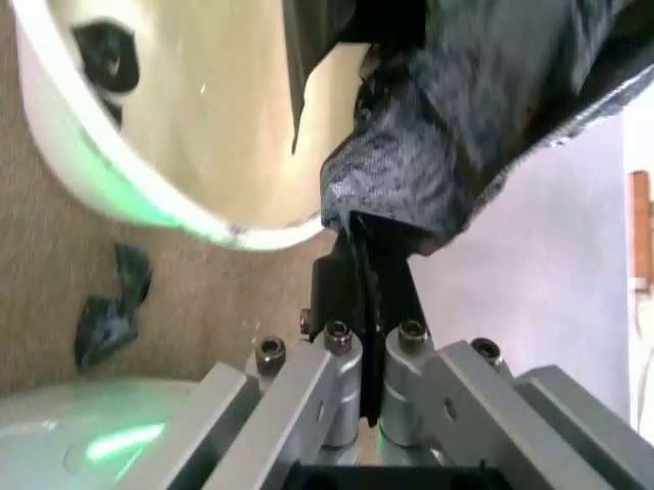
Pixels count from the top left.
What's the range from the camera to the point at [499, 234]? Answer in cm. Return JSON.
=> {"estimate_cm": 60.9}
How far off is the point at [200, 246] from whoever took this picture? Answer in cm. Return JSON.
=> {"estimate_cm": 43.2}
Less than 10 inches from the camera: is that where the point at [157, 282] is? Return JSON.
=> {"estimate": false}
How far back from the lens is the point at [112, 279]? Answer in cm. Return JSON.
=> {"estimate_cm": 35.6}
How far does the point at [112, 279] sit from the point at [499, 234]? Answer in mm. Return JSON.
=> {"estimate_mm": 604}
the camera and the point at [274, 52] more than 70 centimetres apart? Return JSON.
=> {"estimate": false}
